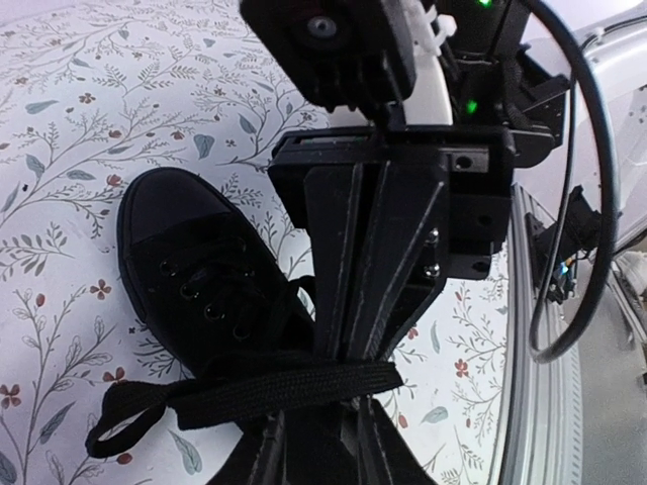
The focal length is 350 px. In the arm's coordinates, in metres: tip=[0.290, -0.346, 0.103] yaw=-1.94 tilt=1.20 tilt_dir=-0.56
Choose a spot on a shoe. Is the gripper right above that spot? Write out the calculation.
Shoe: pixel (205, 283)
Spot straight below the gripper: (321, 412)
Gap right in the image ≈ -0.036 m
Gap up in the image ≈ 0.066 m
Image right, in the arm's axes = (cos(yaw), sin(yaw)) = (cos(-1.94), sin(-1.94)) = (-0.361, -0.933)
Image up, in the arm's axes = (-sin(yaw), cos(yaw)) = (0.933, -0.361)
Move = gap right · image right + gap up · image up = -0.036 · (-0.361, -0.933) + 0.066 · (0.933, -0.361) = (0.075, 0.010) m
Goal = tip + move = (0.290, -0.346) + (0.075, 0.010) = (0.365, -0.336) m
Distance to move = √(0.075² + 0.010²) = 0.076 m
Lined up (within 0.02 m)? 0.076 ≥ 0.02, so no
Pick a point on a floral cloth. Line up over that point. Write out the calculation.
Floral cloth: pixel (117, 90)
Spot straight below the gripper: (321, 412)
Gap right in the image ≈ -0.171 m
Gap up in the image ≈ 0.262 m
Image right, in the arm's axes = (cos(yaw), sin(yaw)) = (cos(-1.94), sin(-1.94)) = (-0.361, -0.933)
Image up, in the arm's axes = (-sin(yaw), cos(yaw)) = (0.933, -0.361)
Move = gap right · image right + gap up · image up = -0.171 · (-0.361, -0.933) + 0.262 · (0.933, -0.361) = (0.306, 0.065) m
Goal = tip + move = (0.290, -0.346) + (0.306, 0.065) = (0.596, -0.281) m
Distance to move = √(0.306² + 0.065²) = 0.313 m
Lined up to begin with (within 0.02 m)? 0.313 ≥ 0.02, so no
